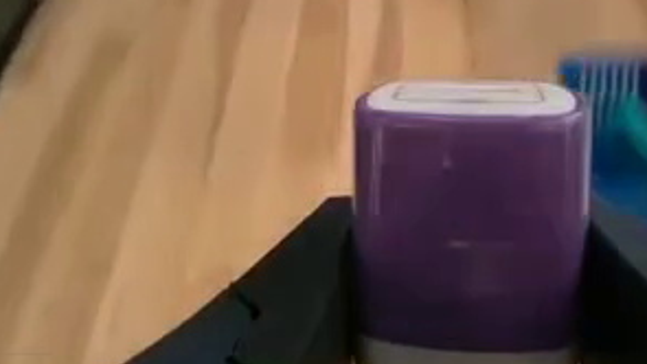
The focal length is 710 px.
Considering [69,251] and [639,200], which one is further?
[69,251]

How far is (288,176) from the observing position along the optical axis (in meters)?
0.488

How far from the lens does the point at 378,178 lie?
87mm

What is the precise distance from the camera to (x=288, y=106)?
0.529 meters

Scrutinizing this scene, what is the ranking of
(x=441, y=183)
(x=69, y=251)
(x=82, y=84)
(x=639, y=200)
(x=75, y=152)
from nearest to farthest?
(x=441, y=183), (x=639, y=200), (x=69, y=251), (x=75, y=152), (x=82, y=84)

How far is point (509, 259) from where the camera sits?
85 millimetres

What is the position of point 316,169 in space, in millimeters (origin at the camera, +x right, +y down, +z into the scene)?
(-3, -9, 488)

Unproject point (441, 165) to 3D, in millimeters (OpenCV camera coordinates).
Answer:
(14, -2, 84)

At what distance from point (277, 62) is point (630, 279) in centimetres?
49.9

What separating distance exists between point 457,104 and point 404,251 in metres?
0.019

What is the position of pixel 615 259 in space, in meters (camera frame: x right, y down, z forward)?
(0.034, 0.009, 0.080)

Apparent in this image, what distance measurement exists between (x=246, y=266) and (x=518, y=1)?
0.313 meters

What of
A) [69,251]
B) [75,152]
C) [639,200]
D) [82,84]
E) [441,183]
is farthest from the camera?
[82,84]

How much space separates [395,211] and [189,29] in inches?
21.29

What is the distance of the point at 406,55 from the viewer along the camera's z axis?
1.787ft

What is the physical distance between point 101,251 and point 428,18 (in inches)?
11.85

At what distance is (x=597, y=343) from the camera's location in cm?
8.7

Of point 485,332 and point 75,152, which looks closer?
point 485,332

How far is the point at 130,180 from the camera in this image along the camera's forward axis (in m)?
0.502

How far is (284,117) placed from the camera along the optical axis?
521mm

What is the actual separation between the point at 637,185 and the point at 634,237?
0.366m

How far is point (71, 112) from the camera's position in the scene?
552 mm

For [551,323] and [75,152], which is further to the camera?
[75,152]
